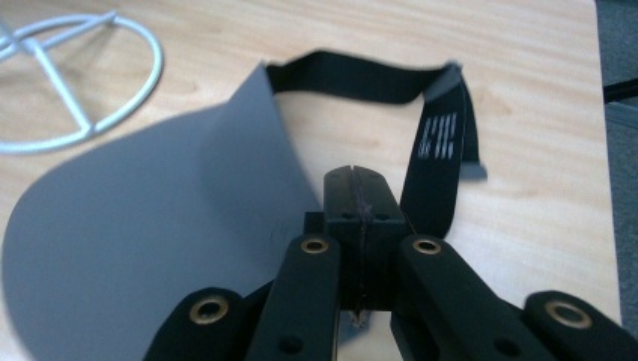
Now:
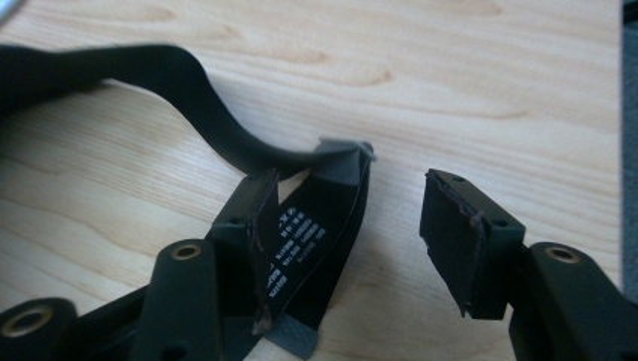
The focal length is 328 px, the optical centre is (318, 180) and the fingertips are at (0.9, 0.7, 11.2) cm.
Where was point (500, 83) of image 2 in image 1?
[515, 168]
